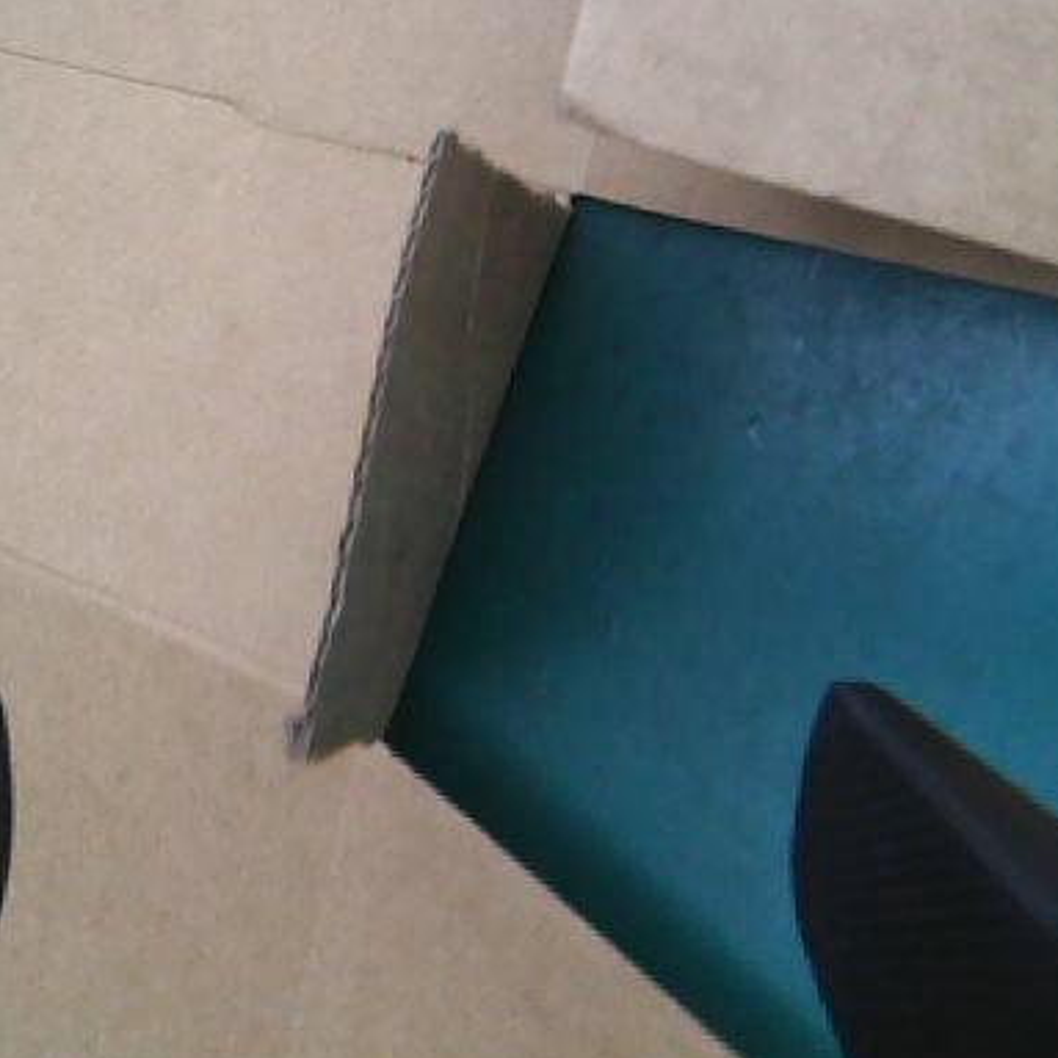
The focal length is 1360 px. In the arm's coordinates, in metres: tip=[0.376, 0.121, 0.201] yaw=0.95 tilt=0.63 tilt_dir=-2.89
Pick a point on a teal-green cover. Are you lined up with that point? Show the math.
Teal-green cover: pixel (835, 509)
Where the gripper would land if lowered straight down: (744, 630)
Offset right in the picture ≈ 0.014 m
Offset up in the picture ≈ 0.021 m
Picture right, in the arm's axes = (cos(yaw), sin(yaw)) = (cos(0.95), sin(0.95)) = (0.582, 0.813)
Picture up, in the arm's axes = (-sin(yaw), cos(yaw)) = (-0.813, 0.582)
Move = offset right × picture right + offset up × picture up = 0.014 × (0.582, 0.813) + 0.021 × (-0.813, 0.582) = (-0.009, 0.024) m
Goal = tip + move = (0.376, 0.121) + (-0.009, 0.024) = (0.367, 0.145) m
Length of the move = √((-0.009)² + 0.024²) = 0.026 m
Lined up (within 0.02 m)? 0.026 ≥ 0.02, so no
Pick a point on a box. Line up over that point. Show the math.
Box: pixel (6, 285)
Where the gripper would land if lowered straight down: (744, 630)
Offset right in the picture ≈ -0.165 m
Offset up in the picture ≈ 0.064 m
Picture right, in the arm's axes = (cos(yaw), sin(yaw)) = (cos(0.95), sin(0.95)) = (0.582, 0.813)
Picture up, in the arm's axes = (-sin(yaw), cos(yaw)) = (-0.813, 0.582)
Move = offset right × picture right + offset up × picture up = -0.165 × (0.582, 0.813) + 0.064 × (-0.813, 0.582) = (-0.148, -0.097) m
Goal = tip + move = (0.376, 0.121) + (-0.148, -0.097) = (0.228, 0.024) m
Length of the move = √((-0.148)² + (-0.097)²) = 0.177 m
Lined up before moving (within 0.02 m)? 0.177 ≥ 0.02, so no
